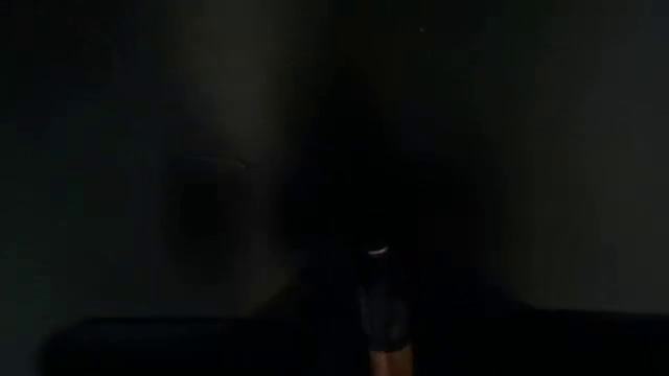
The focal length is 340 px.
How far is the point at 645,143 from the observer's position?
0.104 metres

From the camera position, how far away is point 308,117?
9.9 cm

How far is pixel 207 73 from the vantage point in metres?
0.095

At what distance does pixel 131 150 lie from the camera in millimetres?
100

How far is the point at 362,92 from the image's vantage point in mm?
98

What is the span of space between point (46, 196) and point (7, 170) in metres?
0.012

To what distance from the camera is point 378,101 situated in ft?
0.323

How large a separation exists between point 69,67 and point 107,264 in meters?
0.060

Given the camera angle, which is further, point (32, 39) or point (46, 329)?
point (46, 329)

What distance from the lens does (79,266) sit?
108 millimetres

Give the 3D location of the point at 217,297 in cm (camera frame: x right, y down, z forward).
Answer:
(-4.0, 3.6, 11.3)

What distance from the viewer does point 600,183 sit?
0.107 meters

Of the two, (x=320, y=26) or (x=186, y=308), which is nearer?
(x=320, y=26)

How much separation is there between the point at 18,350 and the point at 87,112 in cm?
8.7

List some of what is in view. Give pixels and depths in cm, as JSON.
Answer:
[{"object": "dark battery", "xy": [385, 313], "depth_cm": 11.4}]

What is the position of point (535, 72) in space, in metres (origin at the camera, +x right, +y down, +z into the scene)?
(0.057, -0.034, 0.098)

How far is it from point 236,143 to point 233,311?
0.185ft
